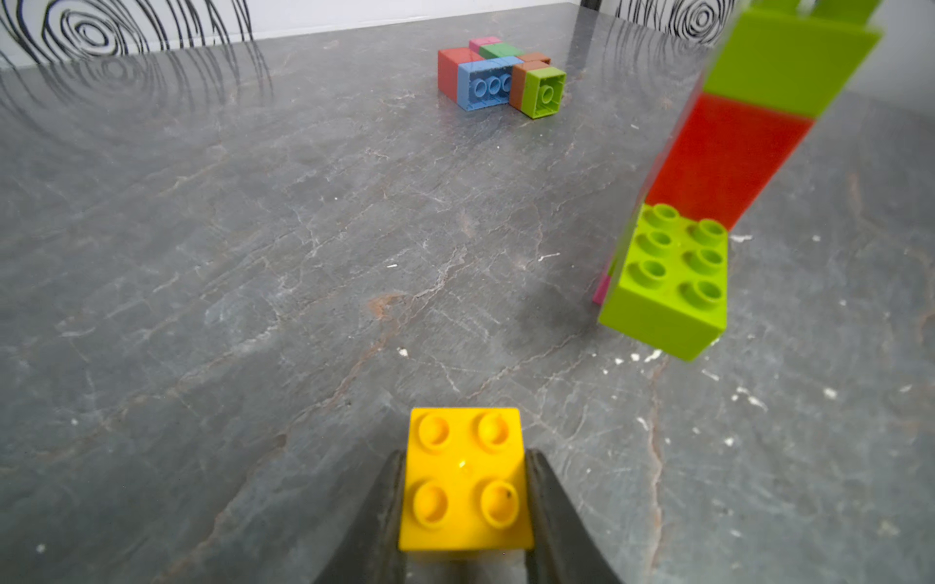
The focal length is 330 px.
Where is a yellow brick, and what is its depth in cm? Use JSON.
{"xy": [465, 509], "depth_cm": 8.0}
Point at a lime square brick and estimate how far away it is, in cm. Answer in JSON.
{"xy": [543, 88], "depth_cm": 29.7}
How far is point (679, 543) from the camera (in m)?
0.111
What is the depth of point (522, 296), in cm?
17.5
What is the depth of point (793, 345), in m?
0.165
